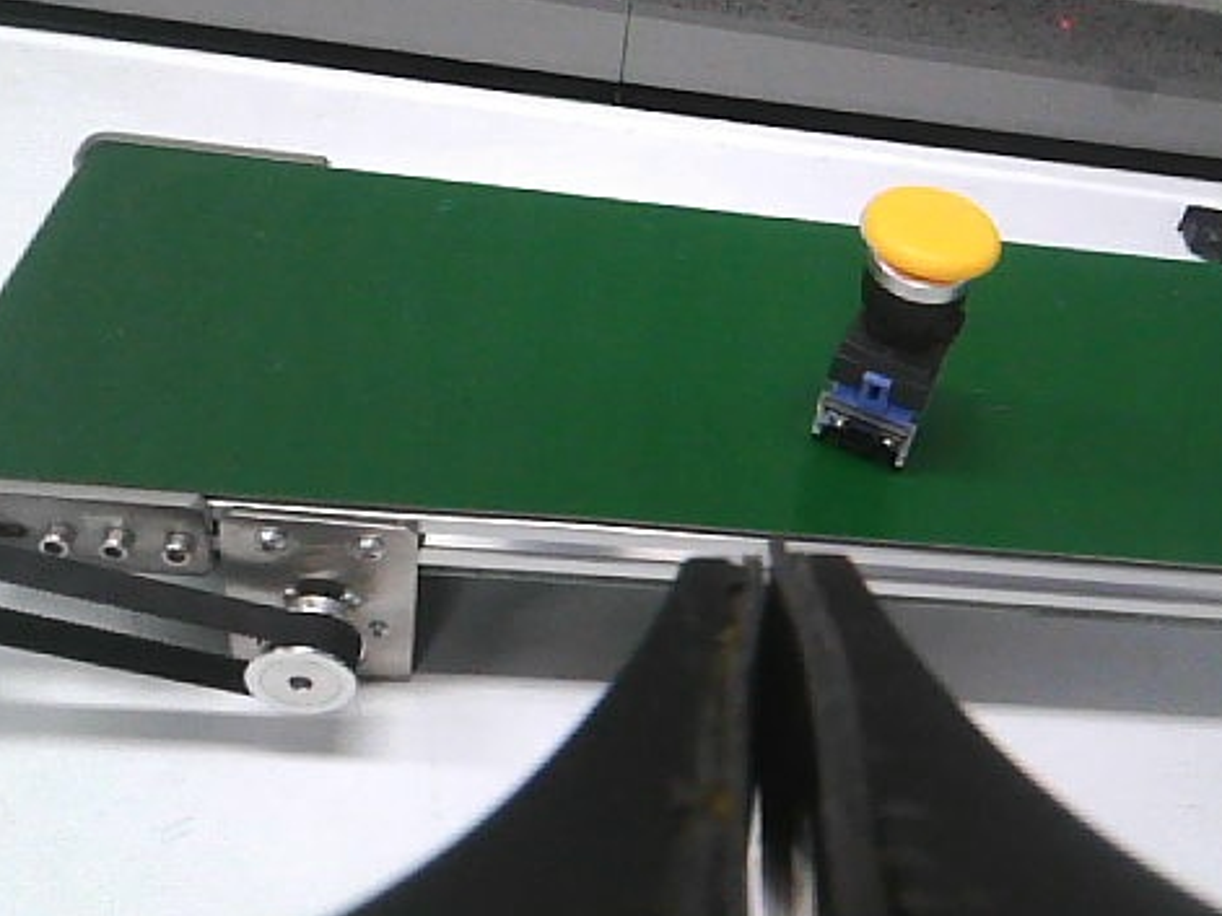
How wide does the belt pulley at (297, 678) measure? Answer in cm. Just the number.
2.7
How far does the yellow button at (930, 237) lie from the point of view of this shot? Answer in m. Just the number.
0.333
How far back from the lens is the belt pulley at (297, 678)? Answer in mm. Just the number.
331
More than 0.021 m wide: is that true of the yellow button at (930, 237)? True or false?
True
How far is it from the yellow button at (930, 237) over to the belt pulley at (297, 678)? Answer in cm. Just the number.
20.0
